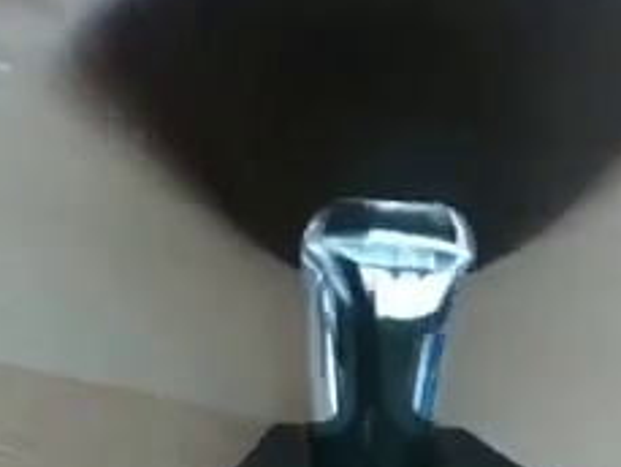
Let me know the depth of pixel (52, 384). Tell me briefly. In camera coordinates, pixel (52, 384) has a depth of 10.0 centimetres.
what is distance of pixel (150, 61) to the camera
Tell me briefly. The estimated depth of pixel (150, 61) from the camera is 9.5 centimetres.
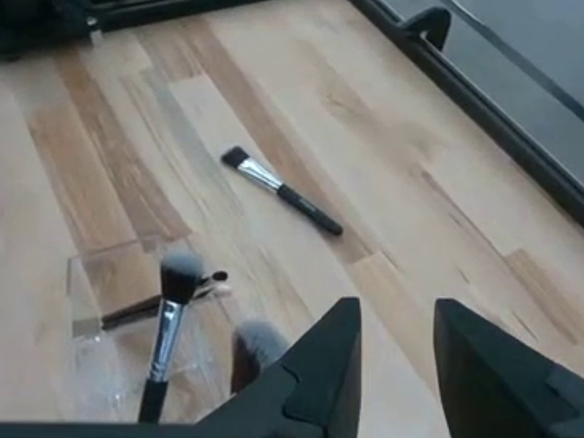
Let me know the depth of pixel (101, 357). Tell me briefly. In camera coordinates, pixel (101, 357) has a depth of 35.3 centimetres.
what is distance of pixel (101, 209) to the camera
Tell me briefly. The estimated depth of pixel (101, 209) from the camera is 42.7 centimetres.
